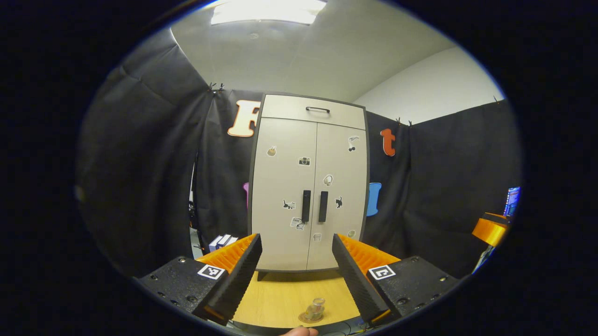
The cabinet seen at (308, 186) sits 55.5 cm from the camera.
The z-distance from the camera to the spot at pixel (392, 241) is 93.7 cm.
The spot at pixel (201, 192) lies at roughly 78.2 cm from the camera.
